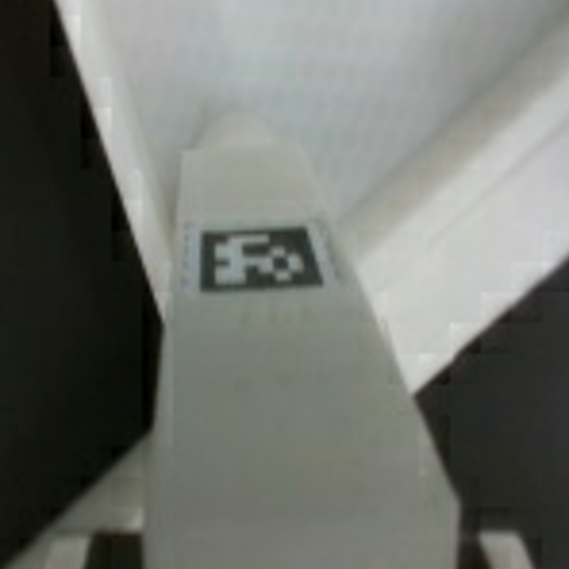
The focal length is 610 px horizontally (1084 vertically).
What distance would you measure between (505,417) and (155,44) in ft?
0.448

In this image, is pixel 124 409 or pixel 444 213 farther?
pixel 124 409

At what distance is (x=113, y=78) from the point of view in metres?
0.156

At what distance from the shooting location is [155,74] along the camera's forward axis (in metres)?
0.177

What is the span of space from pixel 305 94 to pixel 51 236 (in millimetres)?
81

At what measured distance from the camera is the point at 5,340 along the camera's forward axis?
0.597ft

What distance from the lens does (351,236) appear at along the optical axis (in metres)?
0.182

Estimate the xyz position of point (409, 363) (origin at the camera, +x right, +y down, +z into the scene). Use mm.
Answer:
(35, 13, 176)

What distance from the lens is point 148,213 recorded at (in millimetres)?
157

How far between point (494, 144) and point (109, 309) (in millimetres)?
116

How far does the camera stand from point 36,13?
0.169 metres

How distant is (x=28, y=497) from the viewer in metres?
0.191

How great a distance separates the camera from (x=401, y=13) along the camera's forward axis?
186 millimetres

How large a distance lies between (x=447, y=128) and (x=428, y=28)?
18mm

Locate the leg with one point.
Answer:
(286, 447)

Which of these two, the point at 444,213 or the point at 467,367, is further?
the point at 467,367

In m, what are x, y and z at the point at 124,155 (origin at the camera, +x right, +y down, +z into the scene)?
(-0.041, -0.019, 0.154)

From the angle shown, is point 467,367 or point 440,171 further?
point 467,367
